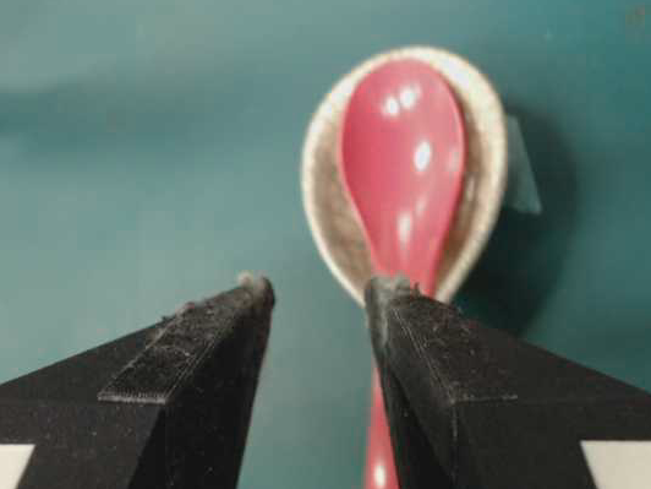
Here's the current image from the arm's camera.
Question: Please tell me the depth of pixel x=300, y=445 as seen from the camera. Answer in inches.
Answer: 9.5 inches

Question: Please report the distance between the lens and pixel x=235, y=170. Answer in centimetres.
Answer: 30.1 centimetres

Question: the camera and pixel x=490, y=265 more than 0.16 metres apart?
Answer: yes

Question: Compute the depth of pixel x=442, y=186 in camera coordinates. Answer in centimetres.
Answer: 23.2 centimetres

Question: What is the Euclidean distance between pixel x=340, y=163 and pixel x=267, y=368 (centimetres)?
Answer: 7.0 centimetres

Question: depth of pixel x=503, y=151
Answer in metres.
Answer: 0.220 metres

